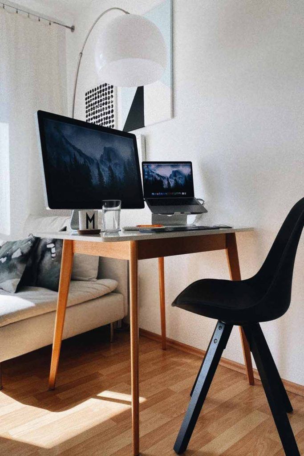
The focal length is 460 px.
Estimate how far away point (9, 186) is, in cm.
377.8
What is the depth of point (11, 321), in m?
2.506
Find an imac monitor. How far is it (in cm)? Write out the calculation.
Position in the image: (88, 164)
Opposite edges: (39, 135), (143, 197)
Apparent size = √((143 - 39)² + (197 - 135)²) = 121 px
Actual size ≈ 62.4 cm
Distance from the camera = focal length · actual size / apparent size = 460 · 62.4 / 121 = 237.2 cm
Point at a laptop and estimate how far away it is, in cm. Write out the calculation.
Position in the image: (170, 188)
Opposite edges: (143, 162), (200, 213)
Apparent size = √((200 - 143)² + (213 - 162)²) = 76 px
Actual size ≈ 45.9 cm
Distance from the camera = focal length · actual size / apparent size = 460 · 45.9 / 76 = 277.8 cm
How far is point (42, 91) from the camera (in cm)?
393.1
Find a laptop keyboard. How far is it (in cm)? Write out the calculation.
Position in the image: (173, 201)
Opposite edges: (149, 201), (198, 203)
Apparent size = √((198 - 149)² + (203 - 201)²) = 49 px
Actual size ≈ 29.2 cm
Distance from the camera = focal length · actual size / apparent size = 460 · 29.2 / 49 = 274.1 cm
